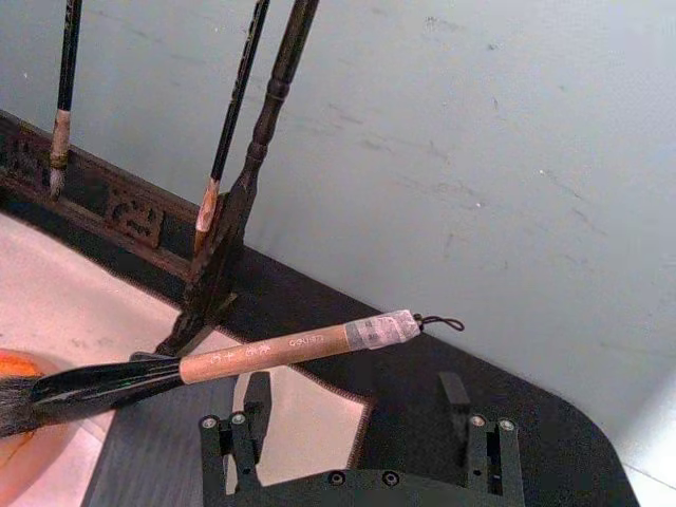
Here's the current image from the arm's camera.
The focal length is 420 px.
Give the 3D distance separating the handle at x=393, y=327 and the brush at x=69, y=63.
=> roughly 266 mm
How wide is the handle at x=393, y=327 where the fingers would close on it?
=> Approximately 13 mm.
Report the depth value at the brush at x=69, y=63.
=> Looks like 268 mm.
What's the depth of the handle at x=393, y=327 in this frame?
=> Approximately 189 mm.
